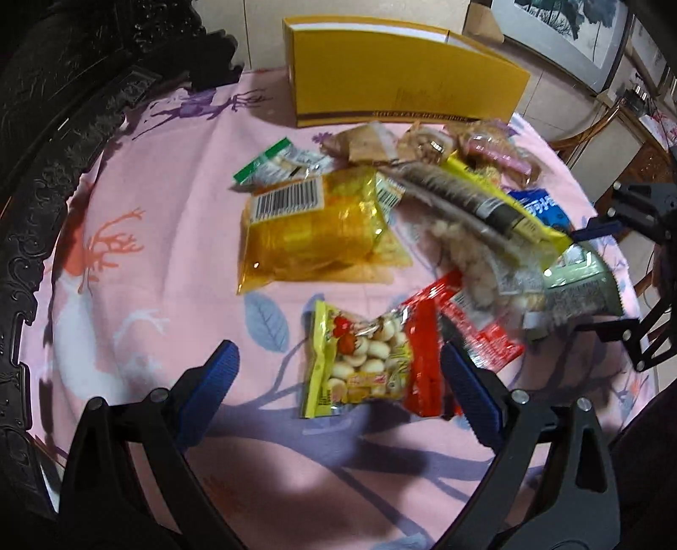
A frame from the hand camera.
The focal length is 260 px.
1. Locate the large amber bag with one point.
(309, 229)
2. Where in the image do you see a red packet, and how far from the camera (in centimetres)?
(423, 356), 13.4 cm
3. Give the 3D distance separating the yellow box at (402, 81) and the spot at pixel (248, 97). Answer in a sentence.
My estimate is 23.7 cm.
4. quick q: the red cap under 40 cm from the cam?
The camera can't see the red cap from here.
